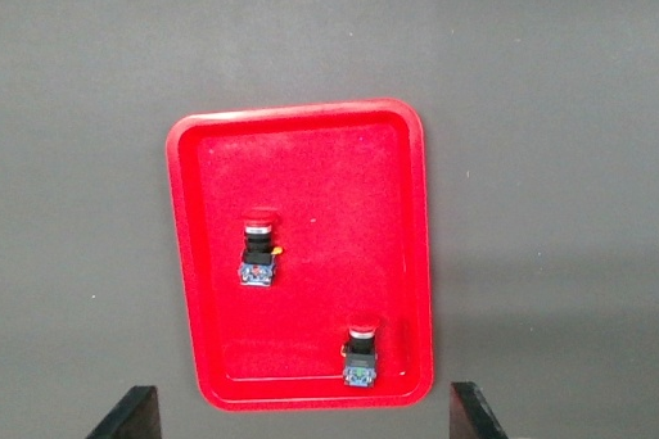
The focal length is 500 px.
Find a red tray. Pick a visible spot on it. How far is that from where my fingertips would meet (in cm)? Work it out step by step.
Where the fingertips would meet: at (306, 417), depth: about 16.4 cm
Red tray: at (335, 171), depth: about 53.6 cm
Ahead = object depth - fingertip depth = 53.6 - 16.4 = 37.2 cm
Right of the fingertips: about 0.8 cm
Down from the fingertips: about -12.4 cm
Distance = sqrt(ahead^2 + right^2 + down^2) = sqrt(37.2^2 + 0.8^2 + (-12.4)^2) = 39.2 cm
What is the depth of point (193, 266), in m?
0.55
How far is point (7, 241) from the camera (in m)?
0.58
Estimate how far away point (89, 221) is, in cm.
56.6
